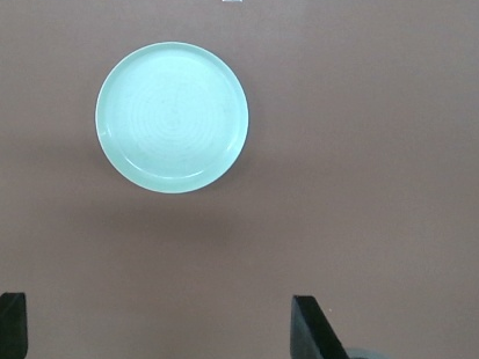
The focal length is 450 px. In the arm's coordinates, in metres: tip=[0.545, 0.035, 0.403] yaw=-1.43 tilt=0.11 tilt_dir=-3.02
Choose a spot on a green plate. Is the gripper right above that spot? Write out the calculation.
Green plate: at (172, 117)
Where the gripper would land: (181, 122)
Error right in the picture ≈ -0.011 m
Error up in the picture ≈ 0.007 m
Picture right, in the arm's axes = (cos(yaw), sin(yaw)) = (cos(-1.43), sin(-1.43)) = (0.140, -0.990)
Picture up, in the arm's axes = (-sin(yaw), cos(yaw)) = (0.990, 0.140)
Move = error right * picture right + error up * picture up = -0.011 * (0.140, -0.990) + 0.007 * (0.990, 0.140) = (0.005, 0.012) m
New position = tip + move = (0.545, 0.035) + (0.005, 0.012) = (0.550, 0.047) m
Length of the move = sqrt(0.005^2 + 0.012^2) = 0.013 m
Lined up (within 0.02 m)? 0.013 < 0.02, so yes
